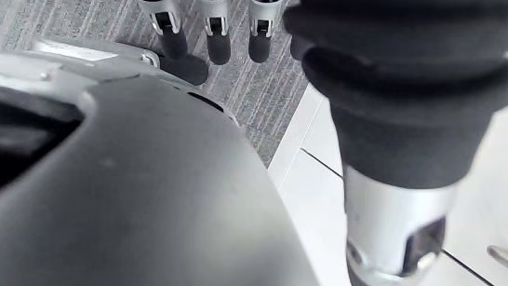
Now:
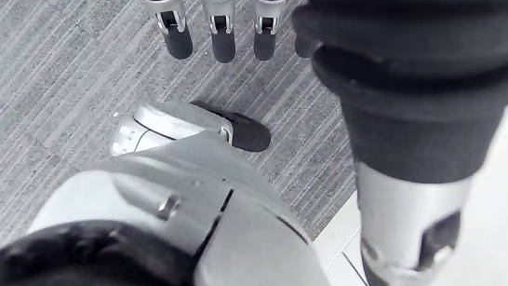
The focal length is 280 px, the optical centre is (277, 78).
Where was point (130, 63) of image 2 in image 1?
[24, 16]
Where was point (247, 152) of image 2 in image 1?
[189, 84]
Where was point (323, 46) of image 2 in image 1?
on the gripper
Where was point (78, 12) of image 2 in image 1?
out of view
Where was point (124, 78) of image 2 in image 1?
[23, 36]
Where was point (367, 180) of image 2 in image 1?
on the gripper
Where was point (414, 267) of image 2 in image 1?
on the gripper
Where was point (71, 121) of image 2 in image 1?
out of view
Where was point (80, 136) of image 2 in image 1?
out of view
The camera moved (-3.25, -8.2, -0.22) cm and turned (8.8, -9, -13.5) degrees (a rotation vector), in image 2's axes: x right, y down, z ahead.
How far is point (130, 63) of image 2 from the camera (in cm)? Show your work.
Same point in image 1: (24, 16)
Lens distortion: small
With the camera's turn undone = (24, 16) rotated by (-8.8, 9, 13.5) degrees = (114, 20)
Shift in y = 20 - 63 = -43 px
Pixels from centre = 20 - 78 = -58 px
Depth = (focal length * move down - pixels from centre * move ahead) / shift = (280 * (-8.2) - (-58) * (-0.22)) / (-43) = (-2296 - 12.76) / (-43) = -2308.76 / (-43) = 53.7 cm
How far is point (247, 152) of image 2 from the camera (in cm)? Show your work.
Same point in image 1: (189, 84)
Lens distortion: small
With the camera's turn undone = (189, 84) rotated by (-8.8, 9, 13.5) degrees = (231, 111)
Shift in y = 111 - 152 = -41 px
Pixels from centre = 111 - 78 = 33 px
Depth = (focal length * move down - pixels from centre * move ahead) / shift = (280 * (-8.2) - 33 * (-0.22)) / (-41) = (-2296 - (-7.26)) / (-41) = -2288.74 / (-41) = 55.8 cm
